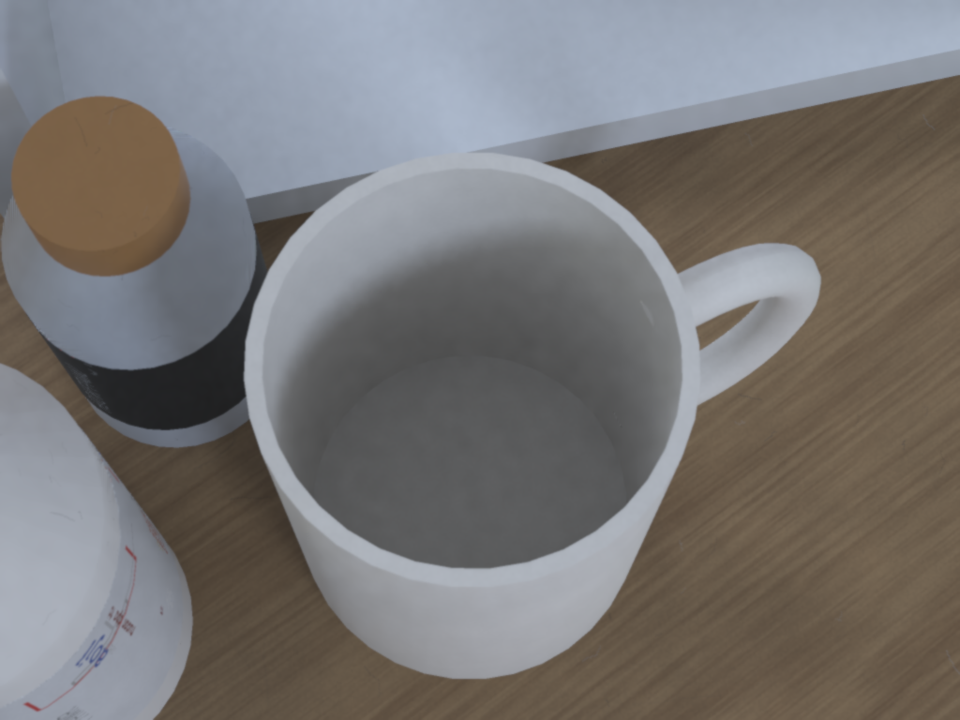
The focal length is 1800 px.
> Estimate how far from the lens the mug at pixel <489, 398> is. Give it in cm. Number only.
40.7
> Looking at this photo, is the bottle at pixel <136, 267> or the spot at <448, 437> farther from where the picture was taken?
spot at <448, 437>
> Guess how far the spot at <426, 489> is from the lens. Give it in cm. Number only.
40.1
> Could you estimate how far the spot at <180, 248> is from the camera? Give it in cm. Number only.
33.2
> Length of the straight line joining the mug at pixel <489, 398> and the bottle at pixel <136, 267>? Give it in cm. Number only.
10.6
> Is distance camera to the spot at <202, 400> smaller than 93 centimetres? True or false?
True.
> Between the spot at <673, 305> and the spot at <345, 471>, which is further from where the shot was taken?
spot at <345, 471>
